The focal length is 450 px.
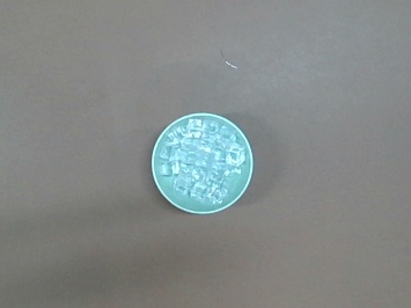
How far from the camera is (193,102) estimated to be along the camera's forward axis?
63.8 cm

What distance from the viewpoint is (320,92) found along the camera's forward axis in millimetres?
631

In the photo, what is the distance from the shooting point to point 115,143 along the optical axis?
645 millimetres

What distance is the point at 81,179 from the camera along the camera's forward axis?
0.650 m

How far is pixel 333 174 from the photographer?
639 mm

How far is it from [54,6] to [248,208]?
0.393 meters

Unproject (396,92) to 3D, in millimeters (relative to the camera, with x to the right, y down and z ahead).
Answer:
(271, -86, 628)

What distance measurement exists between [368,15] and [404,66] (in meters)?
0.088

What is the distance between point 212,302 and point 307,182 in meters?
0.227

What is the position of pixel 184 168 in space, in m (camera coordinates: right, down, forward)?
(-0.028, 0.020, 0.607)

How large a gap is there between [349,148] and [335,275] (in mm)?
188

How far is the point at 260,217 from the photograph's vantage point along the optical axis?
2.122 ft

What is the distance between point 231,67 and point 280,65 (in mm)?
68

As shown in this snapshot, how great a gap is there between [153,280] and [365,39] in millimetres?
460

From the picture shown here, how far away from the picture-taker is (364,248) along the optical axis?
2.120 feet

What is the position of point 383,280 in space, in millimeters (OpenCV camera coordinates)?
(265, 189, 649)

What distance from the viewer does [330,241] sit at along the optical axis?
647 millimetres

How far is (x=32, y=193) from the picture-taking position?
2.144ft
